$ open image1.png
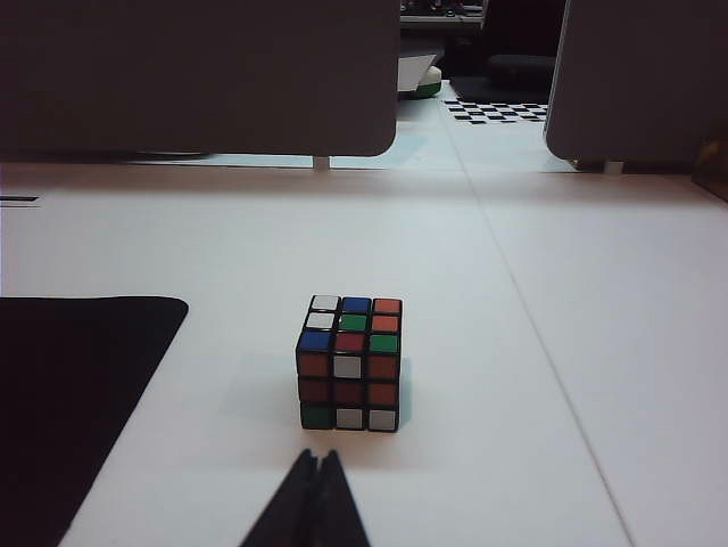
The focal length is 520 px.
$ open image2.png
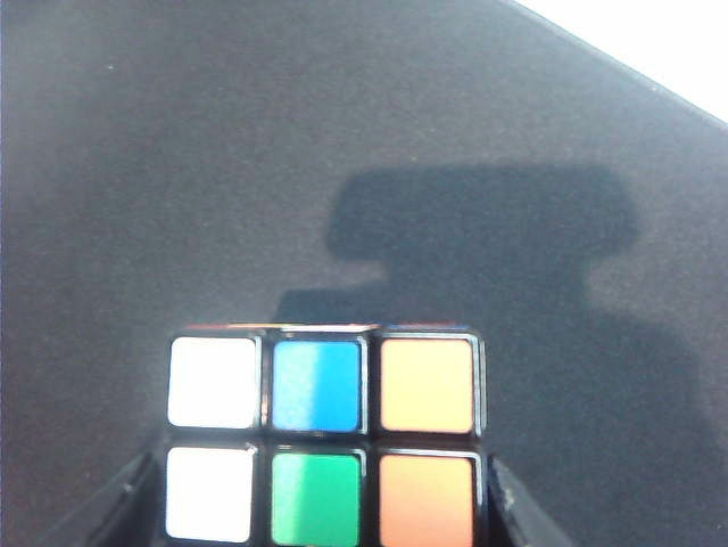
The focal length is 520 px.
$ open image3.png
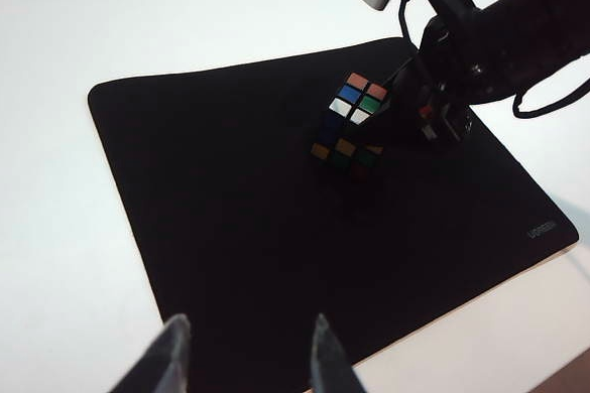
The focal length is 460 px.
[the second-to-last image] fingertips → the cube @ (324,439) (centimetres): 1.1
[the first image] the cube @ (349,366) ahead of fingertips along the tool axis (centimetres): 15.0
